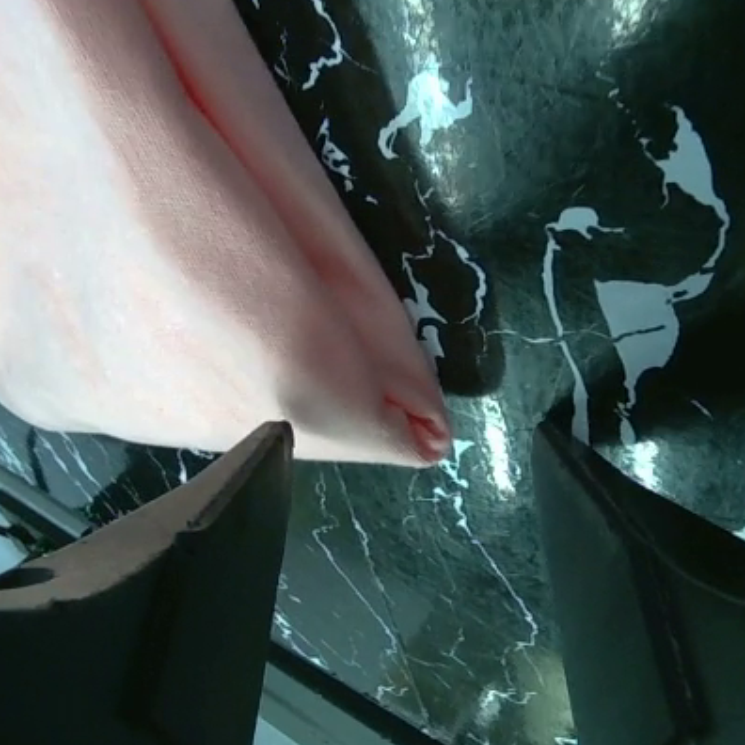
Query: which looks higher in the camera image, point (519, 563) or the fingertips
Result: The fingertips are higher in the camera image.
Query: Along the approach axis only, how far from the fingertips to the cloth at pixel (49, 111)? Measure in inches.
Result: It's 1.5 inches.
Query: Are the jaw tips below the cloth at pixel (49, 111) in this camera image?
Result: Yes.
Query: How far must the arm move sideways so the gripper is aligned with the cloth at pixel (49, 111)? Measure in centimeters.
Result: Something like 6.6 centimeters to the left.
